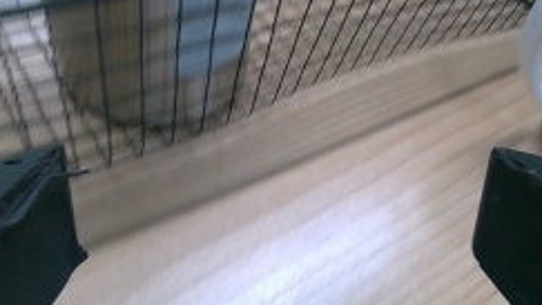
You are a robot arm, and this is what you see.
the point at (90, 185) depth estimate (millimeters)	190
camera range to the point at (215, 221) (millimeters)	188
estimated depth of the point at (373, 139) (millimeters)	233
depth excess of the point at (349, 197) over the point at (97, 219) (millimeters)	27
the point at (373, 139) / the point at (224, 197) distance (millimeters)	80
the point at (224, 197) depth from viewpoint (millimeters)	197
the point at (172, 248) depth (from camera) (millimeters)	177
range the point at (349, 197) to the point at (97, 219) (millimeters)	103
